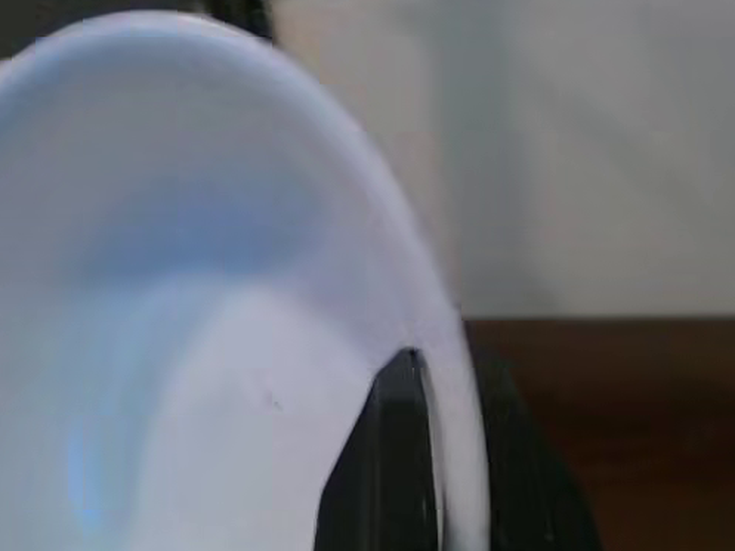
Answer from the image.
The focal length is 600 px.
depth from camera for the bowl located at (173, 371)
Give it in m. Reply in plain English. Around 0.136 m.
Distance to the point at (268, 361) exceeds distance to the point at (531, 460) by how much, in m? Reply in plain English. The point at (268, 361) sits 0.055 m further back.
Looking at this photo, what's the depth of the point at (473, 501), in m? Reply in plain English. Looks like 0.067 m.
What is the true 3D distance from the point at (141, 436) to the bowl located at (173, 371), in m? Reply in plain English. 0.018 m or so.
